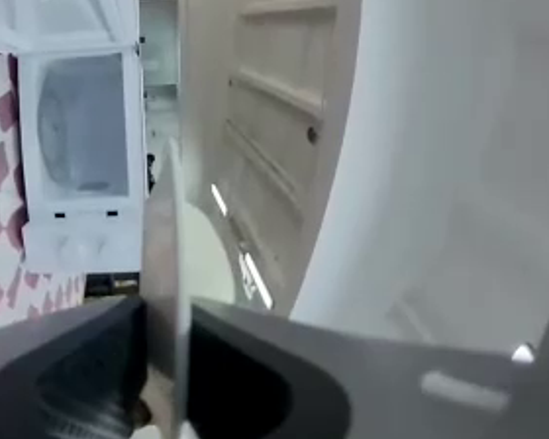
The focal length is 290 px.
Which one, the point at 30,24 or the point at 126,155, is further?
the point at 126,155

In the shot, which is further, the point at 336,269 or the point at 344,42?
the point at 336,269

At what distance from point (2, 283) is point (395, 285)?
3.418m

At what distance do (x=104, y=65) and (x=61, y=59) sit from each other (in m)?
0.088

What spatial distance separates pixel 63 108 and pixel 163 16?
5.662m

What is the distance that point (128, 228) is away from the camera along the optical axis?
0.510 meters

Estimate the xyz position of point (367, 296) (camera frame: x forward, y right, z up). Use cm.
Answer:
(319.8, 93.7, -76.8)

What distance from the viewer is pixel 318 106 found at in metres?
4.035

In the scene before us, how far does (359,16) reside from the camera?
56.86 inches

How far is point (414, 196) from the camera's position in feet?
8.292

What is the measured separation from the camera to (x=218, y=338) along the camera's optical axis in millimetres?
86

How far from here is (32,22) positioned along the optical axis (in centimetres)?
22.3

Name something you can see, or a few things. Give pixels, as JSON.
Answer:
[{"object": "plate", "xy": [163, 279]}]

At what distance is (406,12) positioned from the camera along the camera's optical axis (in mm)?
1550

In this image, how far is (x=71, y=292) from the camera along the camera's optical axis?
0.744 metres

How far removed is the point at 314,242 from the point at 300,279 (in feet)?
1.353

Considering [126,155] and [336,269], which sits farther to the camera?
[336,269]

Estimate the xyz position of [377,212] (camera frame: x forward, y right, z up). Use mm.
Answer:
(2426, 782, 37)
